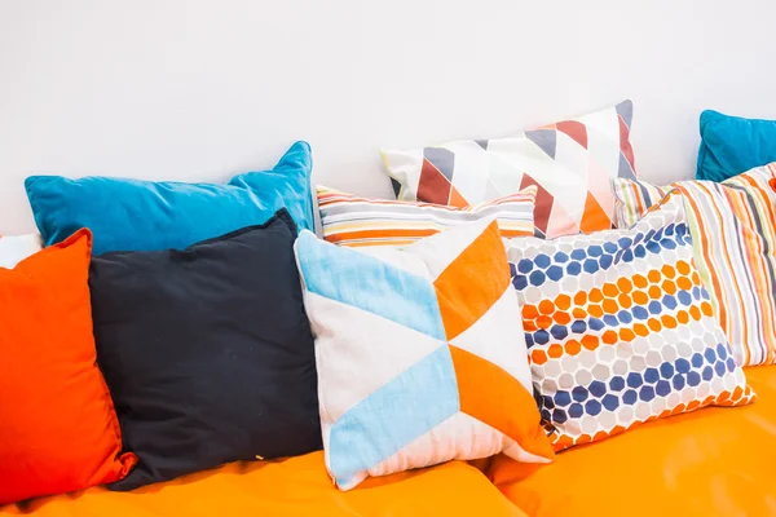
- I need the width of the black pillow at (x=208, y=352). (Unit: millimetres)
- 403 millimetres, roughly.
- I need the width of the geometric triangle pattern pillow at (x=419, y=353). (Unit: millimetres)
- 422 millimetres, roughly.
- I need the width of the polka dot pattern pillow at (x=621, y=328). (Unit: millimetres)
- 402 millimetres, roughly.
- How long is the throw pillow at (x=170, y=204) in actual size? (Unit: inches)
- That's around 20.5 inches.
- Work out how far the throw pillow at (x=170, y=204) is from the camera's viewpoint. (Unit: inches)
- Roughly 82.9 inches.
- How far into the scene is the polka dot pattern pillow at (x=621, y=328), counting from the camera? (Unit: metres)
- The camera is 2.141 metres from the polka dot pattern pillow at (x=621, y=328).
